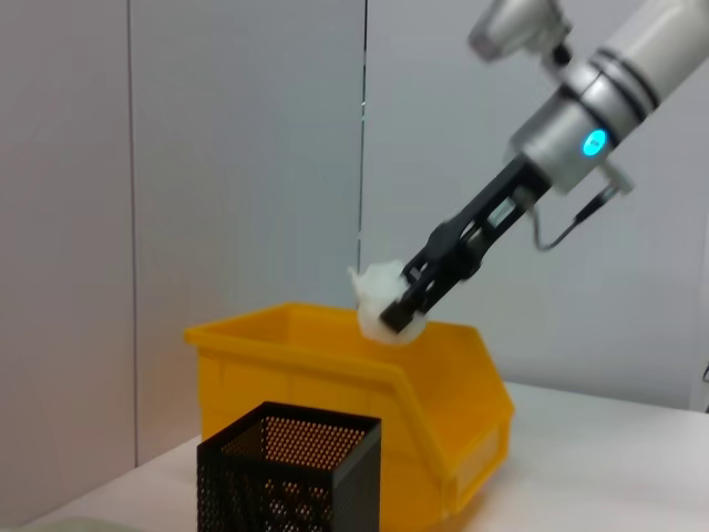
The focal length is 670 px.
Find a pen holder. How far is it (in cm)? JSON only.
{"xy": [289, 471], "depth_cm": 31.0}
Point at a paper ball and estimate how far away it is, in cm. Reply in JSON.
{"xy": [377, 293], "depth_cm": 48.9}
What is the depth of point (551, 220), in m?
0.799
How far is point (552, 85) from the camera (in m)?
0.782
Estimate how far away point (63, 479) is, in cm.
49.2
